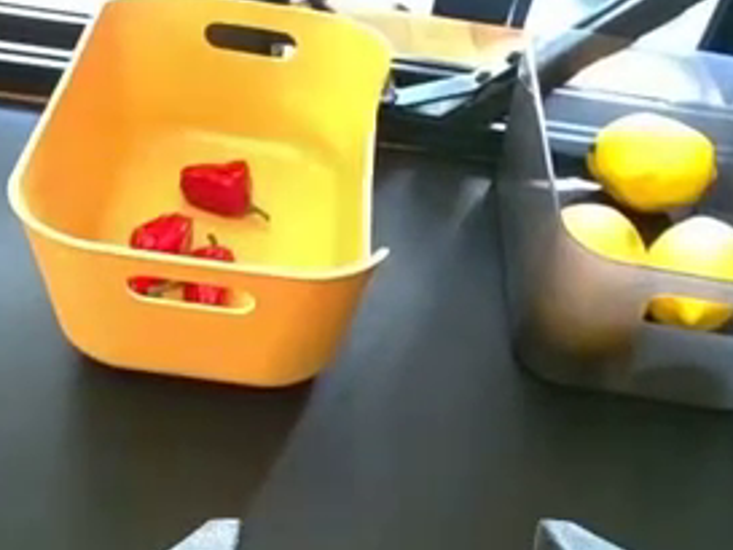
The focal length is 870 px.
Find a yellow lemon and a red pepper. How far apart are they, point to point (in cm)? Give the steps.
Yellow lemon: at (651, 156), depth ~ 45.8 cm
Red pepper: at (216, 186), depth ~ 42.9 cm
Difference in the image plane ~ 22.7 cm
Depth difference = 45.8 - 42.9 = 2.9 cm
Total distance = sqrt(difference in the image plane**2 + depth difference**2) = sqrt(22.7**2 + 2.9**2) = 22.9 cm
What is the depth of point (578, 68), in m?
0.472
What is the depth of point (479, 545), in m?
0.339
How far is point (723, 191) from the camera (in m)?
0.463
